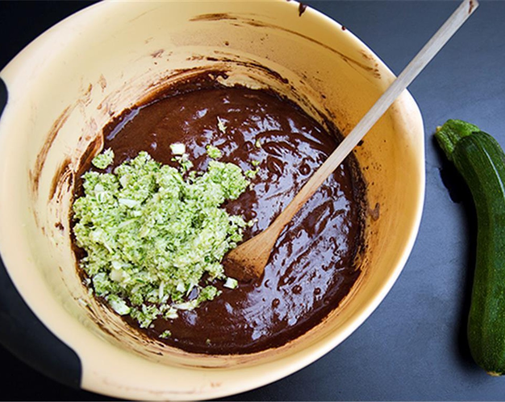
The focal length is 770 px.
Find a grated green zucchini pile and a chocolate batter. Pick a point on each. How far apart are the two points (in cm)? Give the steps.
Grated green zucchini pile: at (157, 233), depth ≈ 51.5 cm
Chocolate batter: at (278, 180), depth ≈ 55.3 cm
Gap in the image plane ≈ 8.9 cm
Depth gap = 55.3 - 51.5 = 3.8 cm
Distance = √(gap in the image plane² + depth gap²) = √(8.9² + 3.8²) = 9.7 cm
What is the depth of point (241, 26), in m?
0.550
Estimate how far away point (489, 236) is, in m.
0.565
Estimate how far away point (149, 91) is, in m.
0.579
